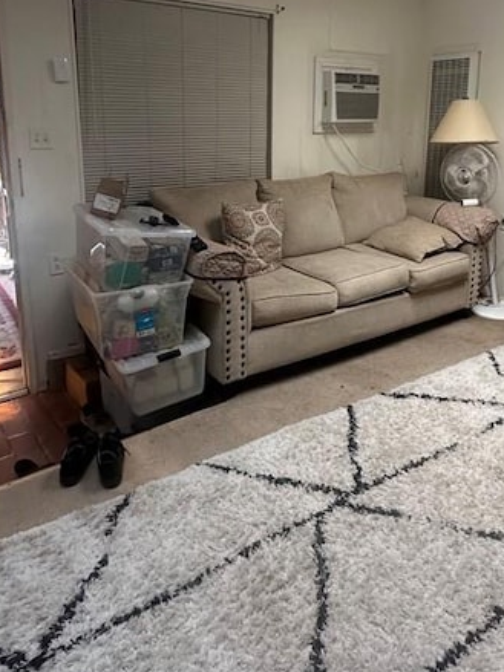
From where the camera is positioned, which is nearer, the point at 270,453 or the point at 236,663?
the point at 236,663

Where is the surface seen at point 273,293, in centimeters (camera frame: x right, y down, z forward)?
(11, -24, 255)

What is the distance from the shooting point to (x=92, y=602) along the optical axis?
1618mm

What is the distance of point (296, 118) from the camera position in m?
3.34

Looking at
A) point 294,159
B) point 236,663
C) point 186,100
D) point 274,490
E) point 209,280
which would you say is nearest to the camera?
point 236,663

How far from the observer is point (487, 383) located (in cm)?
262

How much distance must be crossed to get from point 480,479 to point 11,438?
1956 mm

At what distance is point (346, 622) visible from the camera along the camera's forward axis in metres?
1.54

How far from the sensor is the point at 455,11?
11.1 feet

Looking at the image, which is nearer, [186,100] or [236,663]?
[236,663]

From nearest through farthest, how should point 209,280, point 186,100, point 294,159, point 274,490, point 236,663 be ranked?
point 236,663 < point 274,490 < point 209,280 < point 186,100 < point 294,159

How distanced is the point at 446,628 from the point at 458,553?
259 mm

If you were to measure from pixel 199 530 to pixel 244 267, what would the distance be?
1.08 metres

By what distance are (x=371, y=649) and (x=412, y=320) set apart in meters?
2.02

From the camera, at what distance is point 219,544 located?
5.82 feet

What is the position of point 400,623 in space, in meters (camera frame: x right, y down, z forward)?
(0.40, 0.71, 1.53)

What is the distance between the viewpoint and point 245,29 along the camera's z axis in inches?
115

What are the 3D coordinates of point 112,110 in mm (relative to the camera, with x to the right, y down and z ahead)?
(-781, -1271, 2655)

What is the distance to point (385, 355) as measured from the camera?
3.00 meters

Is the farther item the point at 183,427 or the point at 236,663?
the point at 183,427

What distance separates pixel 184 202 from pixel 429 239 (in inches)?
61.8

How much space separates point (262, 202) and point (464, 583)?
2.18 metres

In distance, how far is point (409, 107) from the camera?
3.89m
